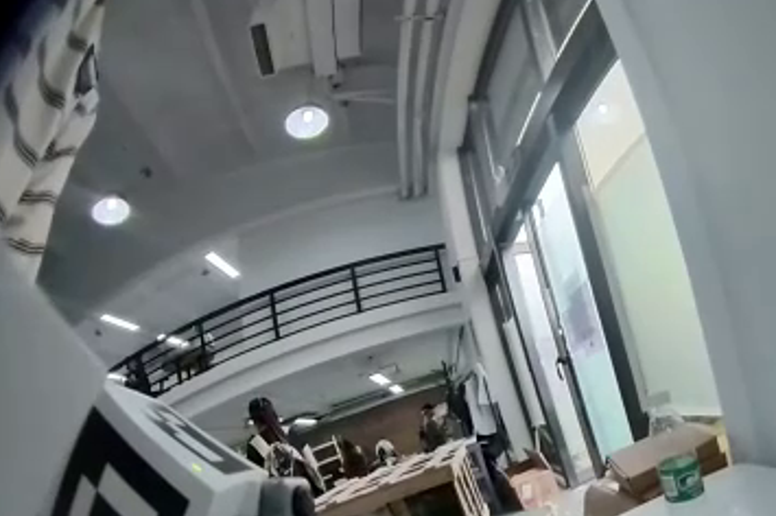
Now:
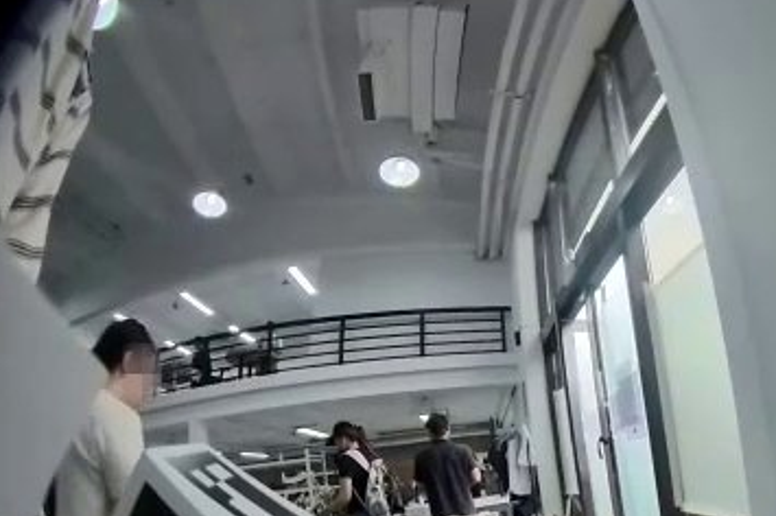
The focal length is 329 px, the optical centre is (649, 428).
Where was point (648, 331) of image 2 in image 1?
[593, 237]
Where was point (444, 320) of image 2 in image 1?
[377, 270]
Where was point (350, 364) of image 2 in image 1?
[287, 337]
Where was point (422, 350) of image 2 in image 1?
[359, 307]
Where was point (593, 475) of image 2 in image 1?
[557, 400]
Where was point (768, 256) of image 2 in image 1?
[710, 127]
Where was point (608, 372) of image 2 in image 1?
[557, 290]
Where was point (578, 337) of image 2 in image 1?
[520, 260]
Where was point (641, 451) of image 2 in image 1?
[601, 363]
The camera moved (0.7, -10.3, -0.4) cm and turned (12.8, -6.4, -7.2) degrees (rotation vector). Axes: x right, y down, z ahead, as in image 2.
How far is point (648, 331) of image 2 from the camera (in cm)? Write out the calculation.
Same point in image 1: (593, 237)
Lens distortion: too large to triangulate
Estimated depth ≈ 178.6 cm
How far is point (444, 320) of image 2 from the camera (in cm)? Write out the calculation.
Same point in image 1: (377, 270)
Lens distortion: too large to triangulate
Estimated depth ≈ 430.7 cm
